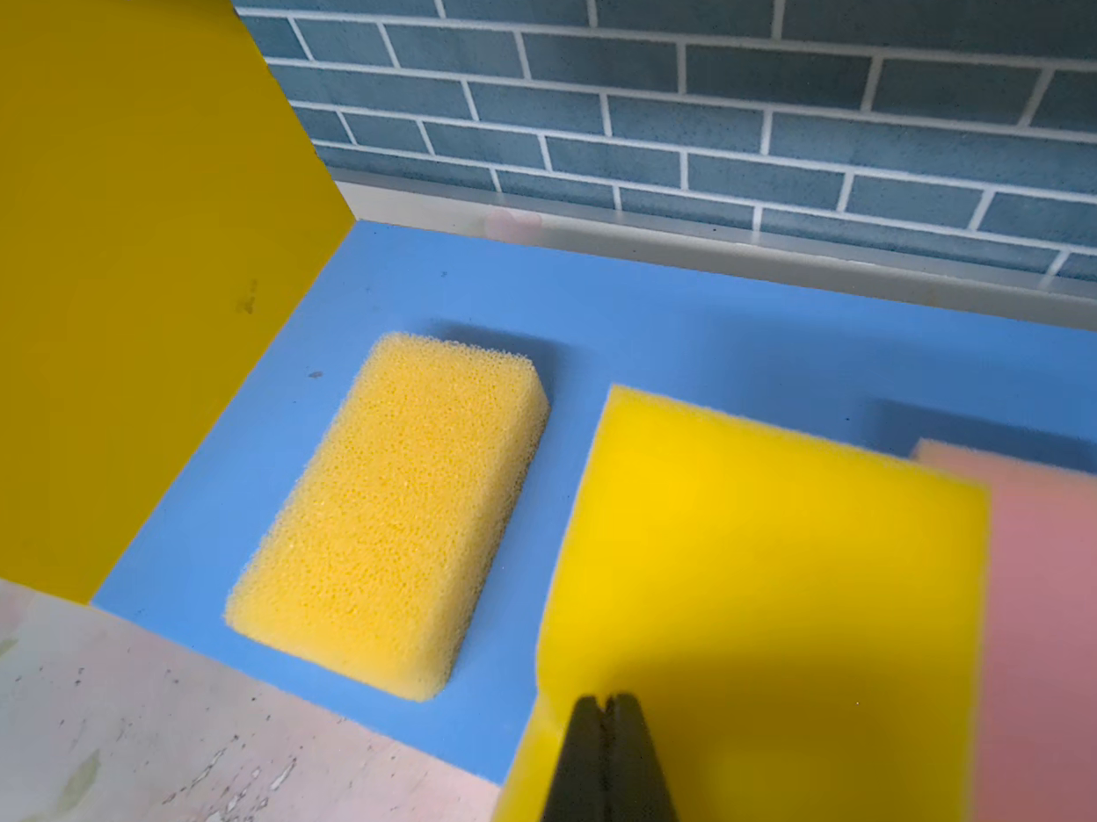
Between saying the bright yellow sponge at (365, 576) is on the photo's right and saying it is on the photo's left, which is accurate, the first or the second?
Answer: The second.
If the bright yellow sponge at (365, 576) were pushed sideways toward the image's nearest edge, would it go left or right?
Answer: Left.
